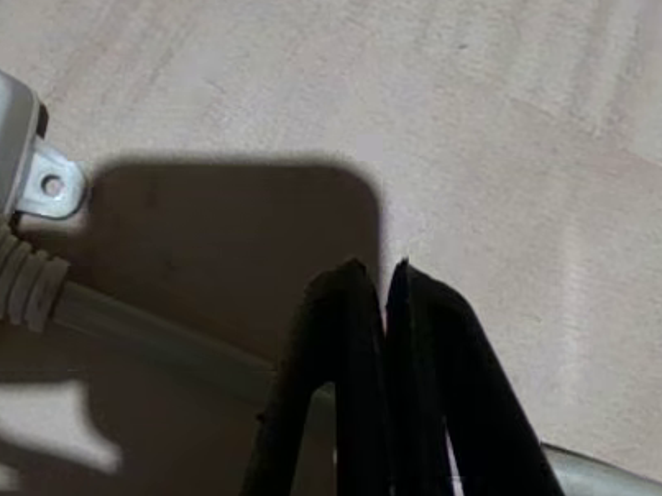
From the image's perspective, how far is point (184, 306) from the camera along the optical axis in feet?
0.57

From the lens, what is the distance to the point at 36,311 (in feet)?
0.53

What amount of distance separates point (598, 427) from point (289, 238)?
0.06 m

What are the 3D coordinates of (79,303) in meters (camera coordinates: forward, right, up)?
(0.166, -0.040, -0.009)

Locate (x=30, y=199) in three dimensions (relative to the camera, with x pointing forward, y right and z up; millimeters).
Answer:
(168, -48, 7)

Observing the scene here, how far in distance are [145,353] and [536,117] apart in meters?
0.08

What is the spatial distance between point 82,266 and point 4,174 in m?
0.03

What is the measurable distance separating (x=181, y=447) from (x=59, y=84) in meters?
0.06

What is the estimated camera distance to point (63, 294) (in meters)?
0.17

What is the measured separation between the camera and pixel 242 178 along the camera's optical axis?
176mm

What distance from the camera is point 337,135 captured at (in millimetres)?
179

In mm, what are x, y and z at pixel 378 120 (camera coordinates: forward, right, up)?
(180, 8, 21)

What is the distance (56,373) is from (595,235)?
0.305 ft

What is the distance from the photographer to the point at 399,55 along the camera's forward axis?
0.18m

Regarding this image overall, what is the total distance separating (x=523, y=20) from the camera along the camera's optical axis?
18.5 centimetres

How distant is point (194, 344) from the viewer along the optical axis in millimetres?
170

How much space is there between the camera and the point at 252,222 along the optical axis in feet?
0.57

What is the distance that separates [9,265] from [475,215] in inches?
3.01
